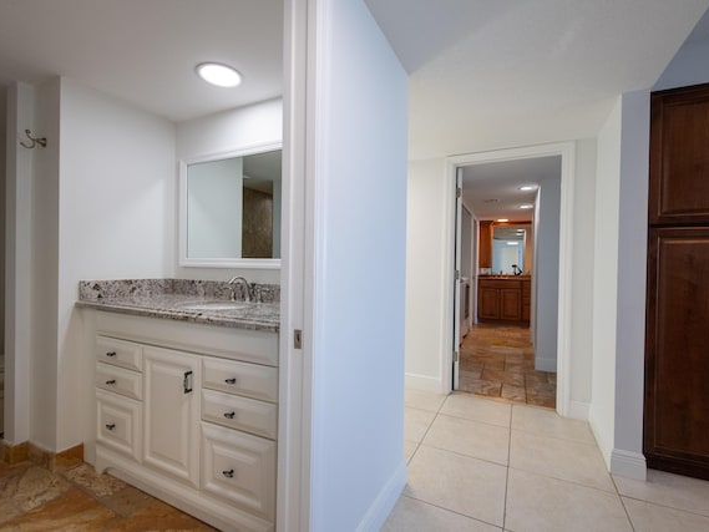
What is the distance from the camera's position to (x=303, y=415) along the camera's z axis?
1.05 m

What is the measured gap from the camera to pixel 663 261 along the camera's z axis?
1.79 meters

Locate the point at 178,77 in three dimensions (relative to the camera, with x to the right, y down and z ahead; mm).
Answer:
(-955, -1023, 1874)

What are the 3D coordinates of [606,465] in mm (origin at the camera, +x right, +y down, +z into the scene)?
(1390, 1101, 1892)

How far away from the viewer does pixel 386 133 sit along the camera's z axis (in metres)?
1.50

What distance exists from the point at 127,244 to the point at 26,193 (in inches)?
21.4

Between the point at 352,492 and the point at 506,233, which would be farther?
the point at 506,233

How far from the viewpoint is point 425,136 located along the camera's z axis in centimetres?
252

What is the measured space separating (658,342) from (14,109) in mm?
3710

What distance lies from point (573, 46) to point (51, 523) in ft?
9.88

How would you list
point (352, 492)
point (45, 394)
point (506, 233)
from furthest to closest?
point (506, 233)
point (45, 394)
point (352, 492)

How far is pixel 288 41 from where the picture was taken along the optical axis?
106 centimetres

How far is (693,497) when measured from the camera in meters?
1.64

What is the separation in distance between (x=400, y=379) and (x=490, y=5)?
1.61 metres

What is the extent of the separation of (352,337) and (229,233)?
1.43 m

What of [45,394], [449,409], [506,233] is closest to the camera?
[45,394]

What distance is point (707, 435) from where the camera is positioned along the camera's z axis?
1.73 metres

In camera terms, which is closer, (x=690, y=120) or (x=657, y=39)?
(x=657, y=39)

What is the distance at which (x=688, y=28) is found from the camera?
1329mm

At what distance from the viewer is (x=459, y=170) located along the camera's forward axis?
3023 mm

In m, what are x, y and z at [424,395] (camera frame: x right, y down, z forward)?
(0.59, 1.10, 2.91)

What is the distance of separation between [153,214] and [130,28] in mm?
1160
